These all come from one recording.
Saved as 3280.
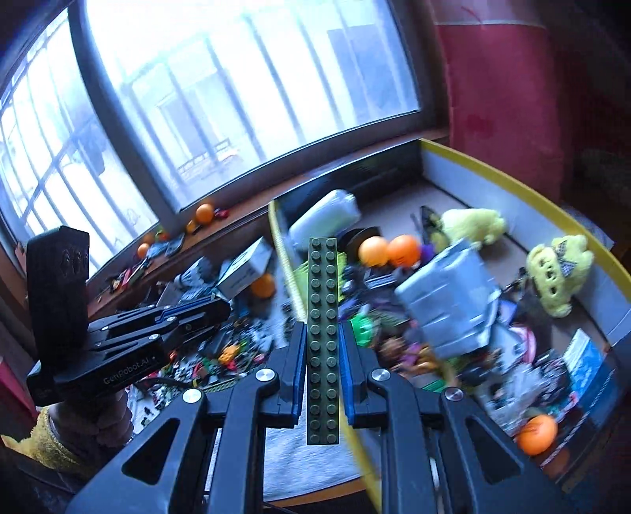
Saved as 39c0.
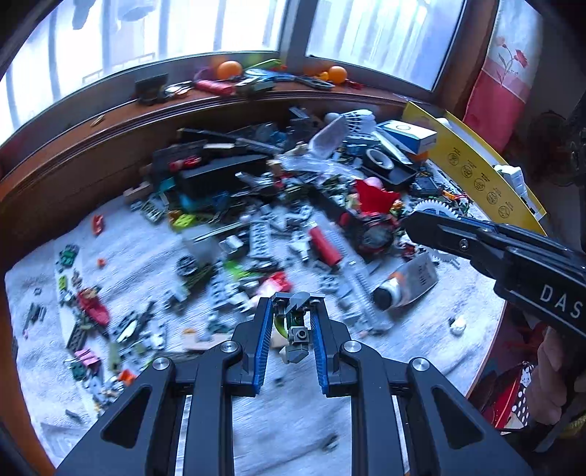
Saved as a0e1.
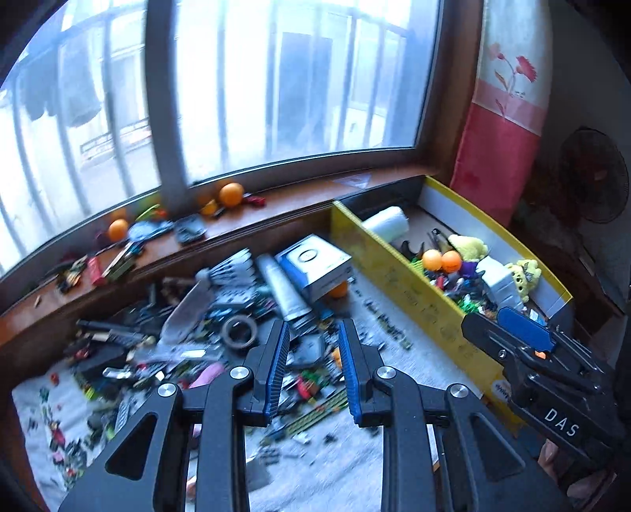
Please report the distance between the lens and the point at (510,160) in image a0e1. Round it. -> 42cm
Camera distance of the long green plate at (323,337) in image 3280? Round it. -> 11cm
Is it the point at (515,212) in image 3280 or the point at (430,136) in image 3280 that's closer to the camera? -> The point at (515,212) in image 3280
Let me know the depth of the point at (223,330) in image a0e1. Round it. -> 29cm
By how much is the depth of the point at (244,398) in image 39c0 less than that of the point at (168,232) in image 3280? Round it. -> 35cm
